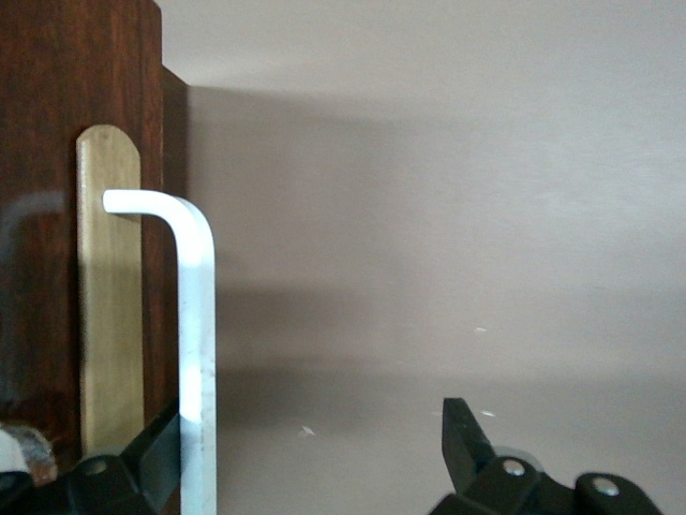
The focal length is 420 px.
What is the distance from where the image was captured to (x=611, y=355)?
25.6 cm

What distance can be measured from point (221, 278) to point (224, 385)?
7.5 centimetres

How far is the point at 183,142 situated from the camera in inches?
11.23

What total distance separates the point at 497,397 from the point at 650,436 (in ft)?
0.31

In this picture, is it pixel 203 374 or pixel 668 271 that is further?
pixel 668 271

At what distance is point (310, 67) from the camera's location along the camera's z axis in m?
0.27

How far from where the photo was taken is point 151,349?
16.1 centimetres

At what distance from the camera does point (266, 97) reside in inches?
10.91

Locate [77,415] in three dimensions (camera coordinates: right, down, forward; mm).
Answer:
(-86, 49, 131)

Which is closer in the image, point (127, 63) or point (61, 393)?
point (61, 393)

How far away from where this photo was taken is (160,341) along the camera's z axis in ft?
0.54

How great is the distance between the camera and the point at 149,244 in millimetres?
161

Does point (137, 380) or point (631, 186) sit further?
point (631, 186)

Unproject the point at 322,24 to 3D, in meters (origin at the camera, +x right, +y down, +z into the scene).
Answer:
(-0.016, -0.156, 0.270)

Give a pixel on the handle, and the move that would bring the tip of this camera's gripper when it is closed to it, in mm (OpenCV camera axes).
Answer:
(195,343), offset (-36, -37, -37)

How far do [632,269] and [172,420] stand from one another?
0.26 meters

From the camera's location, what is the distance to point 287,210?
0.914 ft

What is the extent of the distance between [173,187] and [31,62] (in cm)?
16.8
